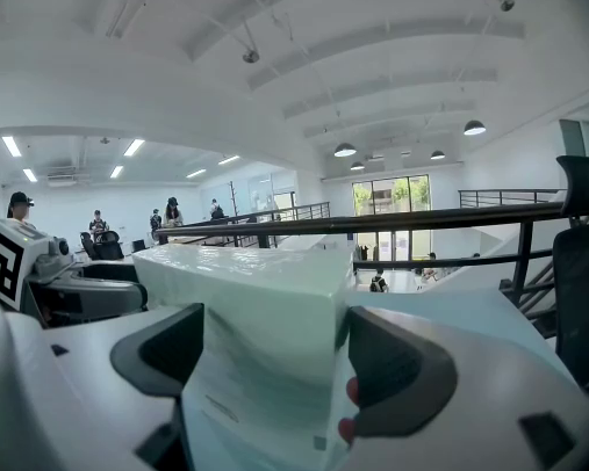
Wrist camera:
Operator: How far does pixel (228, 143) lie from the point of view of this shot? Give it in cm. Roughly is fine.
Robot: 282 cm
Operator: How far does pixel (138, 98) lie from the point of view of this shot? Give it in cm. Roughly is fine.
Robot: 130 cm
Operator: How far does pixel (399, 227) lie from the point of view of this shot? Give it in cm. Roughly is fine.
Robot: 74 cm
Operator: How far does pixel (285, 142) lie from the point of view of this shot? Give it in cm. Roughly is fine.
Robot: 441 cm
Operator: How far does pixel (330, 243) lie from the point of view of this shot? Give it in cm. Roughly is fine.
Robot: 845 cm
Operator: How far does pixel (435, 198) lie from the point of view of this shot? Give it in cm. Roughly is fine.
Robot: 601 cm
